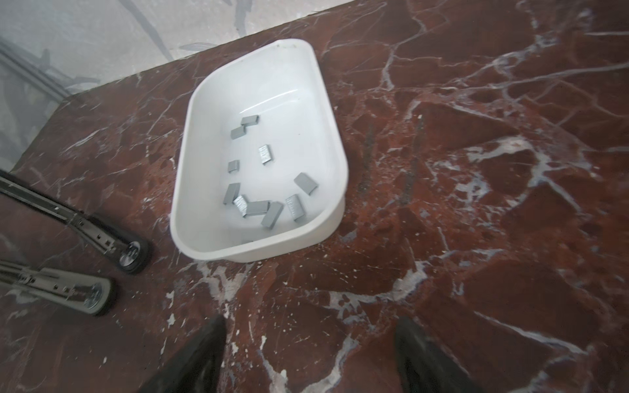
Prompt: How much do I need to move up or down, in my own frame, to center the gripper on the white oblong plastic tray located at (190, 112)?
(a) down by 5 centimetres (b) up by 5 centimetres
Response: (b) up by 5 centimetres

Prompt: Does the white oblong plastic tray lie on the left-hand or right-hand side of the gripper?
(a) left (b) right
Response: (a) left

